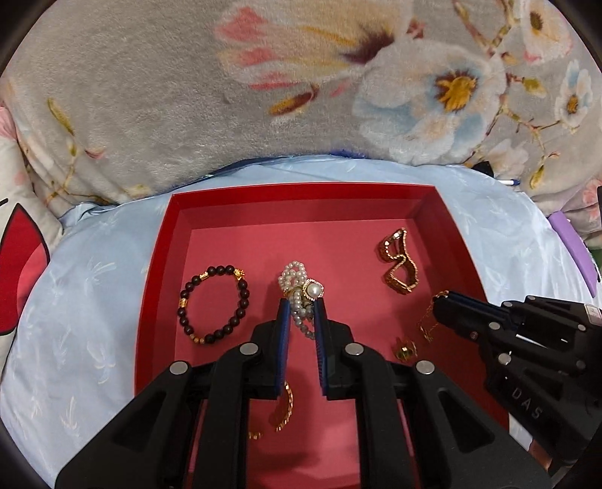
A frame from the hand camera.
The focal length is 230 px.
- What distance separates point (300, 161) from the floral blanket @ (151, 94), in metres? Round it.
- 0.20 metres
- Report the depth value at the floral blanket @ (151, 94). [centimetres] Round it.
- Maybe 16 centimetres.
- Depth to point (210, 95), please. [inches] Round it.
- Approximately 7 inches.
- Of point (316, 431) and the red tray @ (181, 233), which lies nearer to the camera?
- Point (316, 431) is nearer the lens.
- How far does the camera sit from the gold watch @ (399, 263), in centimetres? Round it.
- It's 19 centimetres away.
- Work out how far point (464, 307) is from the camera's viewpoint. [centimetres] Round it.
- 11 centimetres, roughly.
